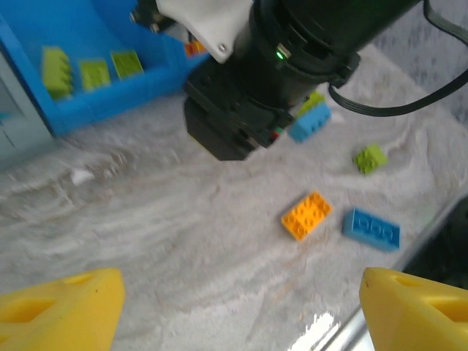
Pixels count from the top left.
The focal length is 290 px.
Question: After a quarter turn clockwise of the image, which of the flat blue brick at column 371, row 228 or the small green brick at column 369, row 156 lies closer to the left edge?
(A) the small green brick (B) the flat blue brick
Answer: (B)

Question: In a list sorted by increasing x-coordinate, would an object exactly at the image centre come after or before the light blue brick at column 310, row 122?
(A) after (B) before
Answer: (B)

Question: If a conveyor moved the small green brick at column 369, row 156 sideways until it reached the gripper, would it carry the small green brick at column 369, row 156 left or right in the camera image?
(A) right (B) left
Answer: (B)

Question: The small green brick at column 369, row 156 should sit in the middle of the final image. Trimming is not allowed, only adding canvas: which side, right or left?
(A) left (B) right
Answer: (B)

